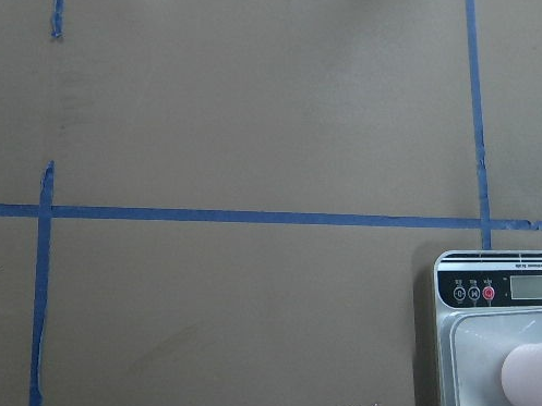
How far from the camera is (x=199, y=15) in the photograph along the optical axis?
0.46m

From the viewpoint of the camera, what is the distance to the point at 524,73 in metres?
0.54

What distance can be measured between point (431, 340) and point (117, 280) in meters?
0.28

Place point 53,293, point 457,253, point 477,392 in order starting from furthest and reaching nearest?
point 457,253
point 477,392
point 53,293

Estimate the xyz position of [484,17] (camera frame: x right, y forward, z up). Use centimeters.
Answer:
(21.7, 53.4, 18.8)

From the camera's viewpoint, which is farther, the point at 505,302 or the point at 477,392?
the point at 505,302

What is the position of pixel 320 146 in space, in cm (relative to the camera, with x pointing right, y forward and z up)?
(4.5, 46.9, 5.2)

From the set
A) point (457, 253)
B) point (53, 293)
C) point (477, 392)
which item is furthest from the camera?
point (457, 253)

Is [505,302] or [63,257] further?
[505,302]

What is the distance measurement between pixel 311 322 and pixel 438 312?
4.47 inches

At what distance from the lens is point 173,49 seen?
45.0 centimetres

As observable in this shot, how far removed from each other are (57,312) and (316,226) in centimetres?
22.9

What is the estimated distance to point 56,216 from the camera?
40.4cm

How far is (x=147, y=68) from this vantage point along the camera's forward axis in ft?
1.45

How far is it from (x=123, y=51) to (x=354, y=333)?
0.32 meters

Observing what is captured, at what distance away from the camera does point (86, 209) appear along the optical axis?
1.348 ft

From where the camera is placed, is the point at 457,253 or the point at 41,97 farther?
the point at 457,253

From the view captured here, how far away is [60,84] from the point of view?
0.42 m

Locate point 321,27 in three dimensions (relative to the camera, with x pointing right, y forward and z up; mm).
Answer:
(47, 488, 165)

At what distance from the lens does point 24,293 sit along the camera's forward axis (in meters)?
0.39

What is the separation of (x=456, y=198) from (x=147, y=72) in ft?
1.01

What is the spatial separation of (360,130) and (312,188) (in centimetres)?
7.5

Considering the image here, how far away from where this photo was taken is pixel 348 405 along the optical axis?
436mm
